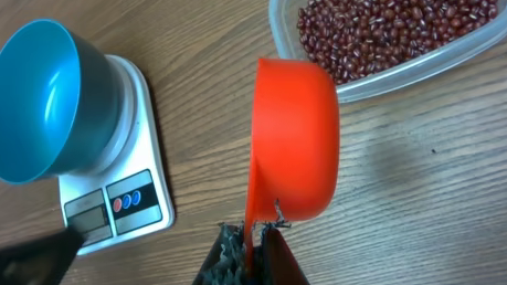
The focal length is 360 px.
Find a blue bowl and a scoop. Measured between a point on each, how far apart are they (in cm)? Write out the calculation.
Blue bowl: at (50, 109), depth: about 42.7 cm
Scoop: at (303, 123), depth: about 9.1 cm
Gap in the image plane: about 26.2 cm
Depth gap = 42.7 - 9.1 = 33.6 cm
Straight-line distance = sqrt(gap in the image plane^2 + depth gap^2) = sqrt(26.2^2 + 33.6^2) = 42.6 cm
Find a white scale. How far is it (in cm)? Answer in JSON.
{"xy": [114, 194], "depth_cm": 39.0}
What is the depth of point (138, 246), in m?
0.39
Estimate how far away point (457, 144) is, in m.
0.27
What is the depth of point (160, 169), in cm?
37.3
